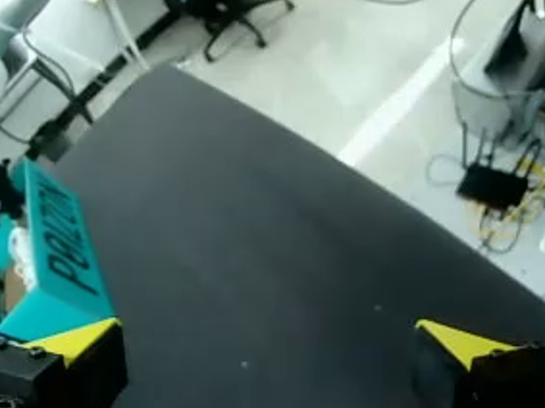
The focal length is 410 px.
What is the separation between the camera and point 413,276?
421mm

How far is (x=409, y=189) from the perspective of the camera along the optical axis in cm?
124.0

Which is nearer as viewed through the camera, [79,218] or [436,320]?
[436,320]

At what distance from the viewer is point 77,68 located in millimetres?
2880

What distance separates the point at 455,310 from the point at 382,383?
0.105m

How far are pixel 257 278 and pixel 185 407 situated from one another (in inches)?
7.53

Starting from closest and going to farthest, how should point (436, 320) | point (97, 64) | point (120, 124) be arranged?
point (436, 320)
point (120, 124)
point (97, 64)

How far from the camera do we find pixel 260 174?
610 mm

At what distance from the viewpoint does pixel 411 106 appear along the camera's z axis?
153.0 centimetres

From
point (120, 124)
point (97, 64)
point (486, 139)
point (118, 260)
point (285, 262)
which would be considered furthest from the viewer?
point (97, 64)

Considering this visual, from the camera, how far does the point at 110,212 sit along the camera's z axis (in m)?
0.744

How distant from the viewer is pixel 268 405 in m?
0.413

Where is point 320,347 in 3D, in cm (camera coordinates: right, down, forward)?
(5.3, 15.8, 42.7)

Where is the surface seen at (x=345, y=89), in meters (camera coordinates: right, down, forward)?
(0.333, -0.515, 1.769)

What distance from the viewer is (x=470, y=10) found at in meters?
1.671

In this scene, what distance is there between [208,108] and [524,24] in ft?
3.430

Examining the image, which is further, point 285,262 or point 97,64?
point 97,64

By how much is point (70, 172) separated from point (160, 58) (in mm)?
2263

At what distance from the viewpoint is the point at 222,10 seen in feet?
7.839

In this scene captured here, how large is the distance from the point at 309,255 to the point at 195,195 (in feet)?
0.803

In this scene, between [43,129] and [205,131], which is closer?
[205,131]

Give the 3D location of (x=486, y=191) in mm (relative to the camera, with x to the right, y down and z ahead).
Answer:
(622, -27, 1070)

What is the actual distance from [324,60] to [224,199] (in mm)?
1565
